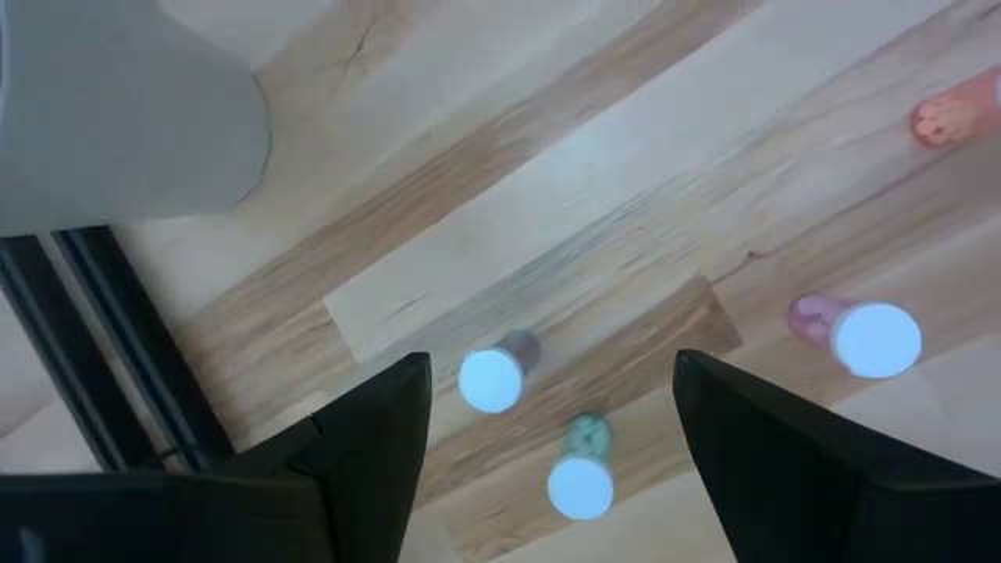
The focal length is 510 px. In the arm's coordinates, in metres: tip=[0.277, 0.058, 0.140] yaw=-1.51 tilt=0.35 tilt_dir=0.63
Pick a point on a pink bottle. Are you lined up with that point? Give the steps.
Pink bottle: at (867, 330)
Where the gripper would land: (583, 306)
Offset right in the image: about 0.101 m
Offset up in the image: about 0.000 m
Image right, in the arm's axes = (cos(yaw), sin(yaw)) = (cos(-1.51), sin(-1.51)) = (0.061, -0.998)
Image up, in the arm's axes = (-sin(yaw), cos(yaw)) = (0.998, 0.061)
Move = offset right * image right + offset up * image up = 0.101 * (0.061, -0.998) + 0.000 * (0.998, 0.061) = (0.006, -0.101) m
Target = tip + move = (0.277, 0.058) + (0.006, -0.101) = (0.283, -0.043) m
Distance to move = sqrt(0.006^2 + (-0.101)^2) = 0.101 m
Lined up (within 0.02 m)? 0.101 >= 0.02, so no
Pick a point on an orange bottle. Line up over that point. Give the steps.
Orange bottle: at (957, 116)
Where the gripper would land: (583, 306)
Offset right in the image: about 0.159 m
Offset up in the image: about 0.085 m
Image right, in the arm's axes = (cos(yaw), sin(yaw)) = (cos(-1.51), sin(-1.51)) = (0.061, -0.998)
Image up, in the arm's axes = (-sin(yaw), cos(yaw)) = (0.998, 0.061)
Move = offset right * image right + offset up * image up = 0.159 * (0.061, -0.998) + 0.085 * (0.998, 0.061) = (0.095, -0.153) m
Target = tip + move = (0.277, 0.058) + (0.095, -0.153) = (0.372, -0.095) m
Distance to move = sqrt(0.095^2 + (-0.153)^2) = 0.180 m
Lined up to begin with (within 0.02 m)? 0.180 >= 0.02, so no
